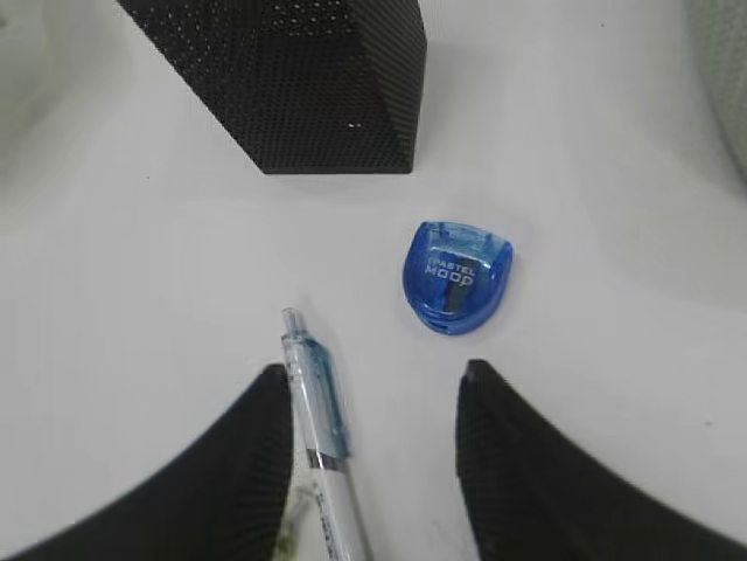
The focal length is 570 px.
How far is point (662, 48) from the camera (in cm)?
23.8
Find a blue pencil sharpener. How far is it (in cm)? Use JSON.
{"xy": [458, 277], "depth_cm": 20.8}
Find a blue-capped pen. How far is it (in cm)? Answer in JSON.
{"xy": [318, 399], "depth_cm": 21.3}
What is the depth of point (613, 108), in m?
0.234
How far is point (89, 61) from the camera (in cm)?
32.6
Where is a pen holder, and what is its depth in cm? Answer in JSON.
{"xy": [305, 70], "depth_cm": 19.3}
